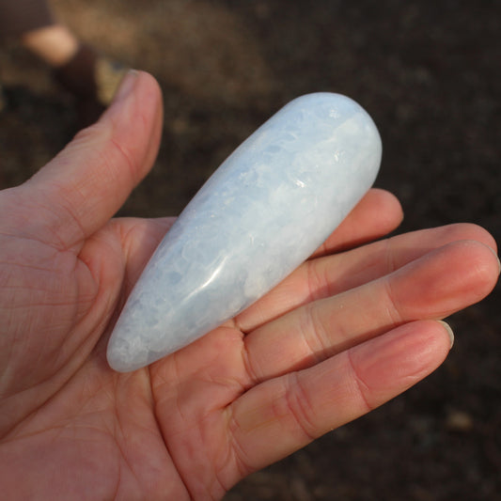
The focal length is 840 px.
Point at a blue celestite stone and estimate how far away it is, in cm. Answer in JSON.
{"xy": [250, 226], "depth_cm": 25.5}
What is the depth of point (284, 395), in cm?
24.7
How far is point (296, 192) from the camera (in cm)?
25.9
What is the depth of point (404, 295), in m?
0.245
